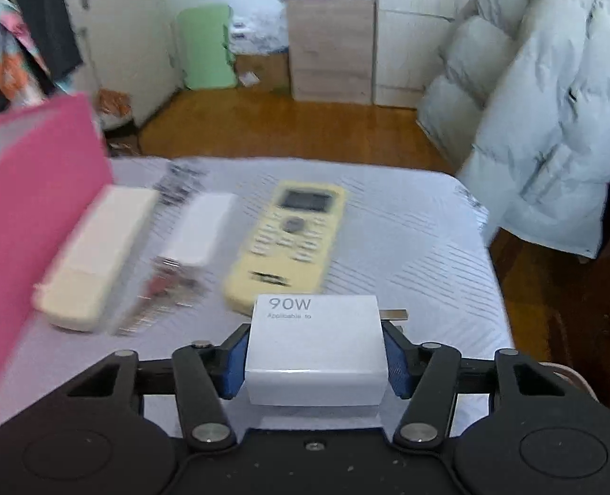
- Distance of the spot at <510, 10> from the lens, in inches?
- Approximately 19.6 inches.
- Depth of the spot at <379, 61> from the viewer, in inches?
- Approximately 63.4 inches.
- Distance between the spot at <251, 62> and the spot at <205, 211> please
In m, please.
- Approximately 1.933 meters.
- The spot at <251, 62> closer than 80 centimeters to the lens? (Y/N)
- N.
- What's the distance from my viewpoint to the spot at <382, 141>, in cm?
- Approximately 154.5 centimeters.
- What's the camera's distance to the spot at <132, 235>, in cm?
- Approximately 23.5 centimeters.
